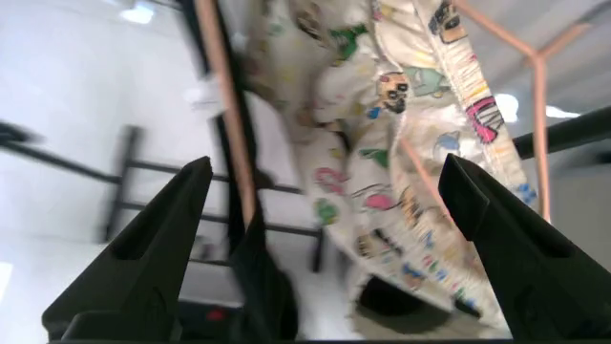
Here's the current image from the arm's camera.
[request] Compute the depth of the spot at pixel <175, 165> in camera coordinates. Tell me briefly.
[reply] Depth: 111.2 centimetres.
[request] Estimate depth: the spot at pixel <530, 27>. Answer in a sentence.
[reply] That's 96.8 centimetres.
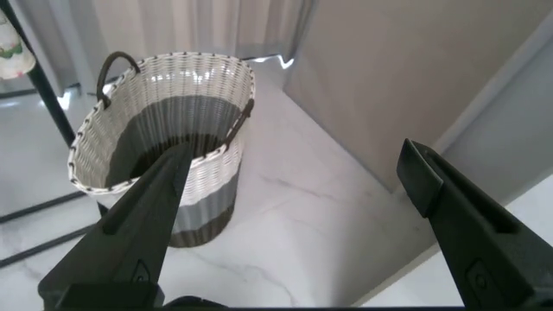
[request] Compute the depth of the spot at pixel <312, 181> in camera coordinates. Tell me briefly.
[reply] Depth: 112.3 centimetres.
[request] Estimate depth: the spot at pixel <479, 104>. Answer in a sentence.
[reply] That's 86.0 centimetres.
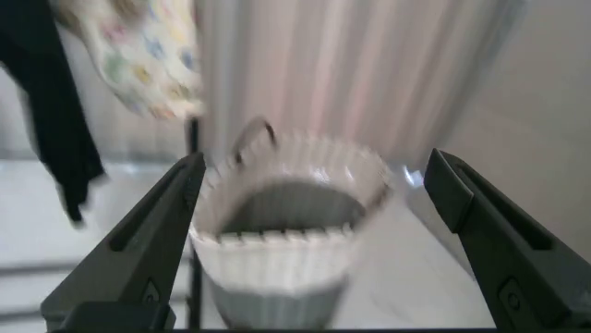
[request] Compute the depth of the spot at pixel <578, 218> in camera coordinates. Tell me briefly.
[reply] Depth: 83.0 centimetres.
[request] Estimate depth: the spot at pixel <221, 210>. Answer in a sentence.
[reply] That's 62.2 centimetres.
